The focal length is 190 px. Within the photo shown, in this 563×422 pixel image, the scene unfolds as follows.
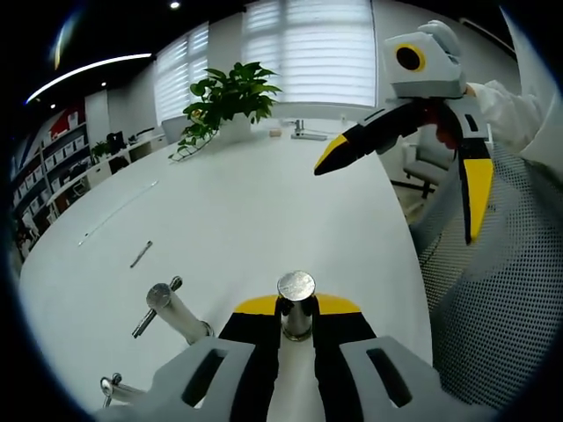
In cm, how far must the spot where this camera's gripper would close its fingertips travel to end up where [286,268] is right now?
6.8

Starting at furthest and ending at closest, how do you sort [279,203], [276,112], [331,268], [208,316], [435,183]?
[276,112], [435,183], [279,203], [331,268], [208,316]

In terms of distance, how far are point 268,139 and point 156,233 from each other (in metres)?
0.636

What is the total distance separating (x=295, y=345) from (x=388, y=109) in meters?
0.229

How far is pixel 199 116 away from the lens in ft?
2.053

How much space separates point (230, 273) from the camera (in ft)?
0.575

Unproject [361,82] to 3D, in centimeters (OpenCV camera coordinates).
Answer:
(81.2, -155.9, 167.4)

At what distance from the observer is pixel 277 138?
756 mm

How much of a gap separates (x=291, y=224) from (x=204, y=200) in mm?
171

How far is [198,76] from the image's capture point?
2.143 metres

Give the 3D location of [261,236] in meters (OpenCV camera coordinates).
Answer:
(-0.039, 0.027, 0.225)

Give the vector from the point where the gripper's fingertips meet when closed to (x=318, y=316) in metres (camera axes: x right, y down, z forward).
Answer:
(0.009, -0.009, -0.035)

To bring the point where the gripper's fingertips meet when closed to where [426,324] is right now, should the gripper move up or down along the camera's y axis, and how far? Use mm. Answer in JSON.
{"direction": "down", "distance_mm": 41}

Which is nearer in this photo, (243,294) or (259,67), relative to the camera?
(243,294)

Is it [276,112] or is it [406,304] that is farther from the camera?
[276,112]

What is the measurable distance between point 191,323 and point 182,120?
1.741 metres

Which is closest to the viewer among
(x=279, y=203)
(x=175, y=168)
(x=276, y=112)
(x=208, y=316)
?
(x=208, y=316)

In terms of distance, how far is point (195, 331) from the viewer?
0.100m

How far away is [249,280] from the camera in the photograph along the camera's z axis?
17.0 centimetres

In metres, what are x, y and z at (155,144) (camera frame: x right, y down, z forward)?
(-2.210, -1.118, 2.218)

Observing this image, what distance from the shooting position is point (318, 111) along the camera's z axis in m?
1.996

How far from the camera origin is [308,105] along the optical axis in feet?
6.538

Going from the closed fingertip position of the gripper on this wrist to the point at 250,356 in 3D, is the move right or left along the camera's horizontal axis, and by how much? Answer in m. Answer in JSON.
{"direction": "left", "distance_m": 0.019}

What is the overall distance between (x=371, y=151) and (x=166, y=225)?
299 millimetres

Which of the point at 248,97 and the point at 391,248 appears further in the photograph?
the point at 248,97

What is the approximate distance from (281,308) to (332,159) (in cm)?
13.9

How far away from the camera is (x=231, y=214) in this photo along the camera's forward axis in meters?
0.267
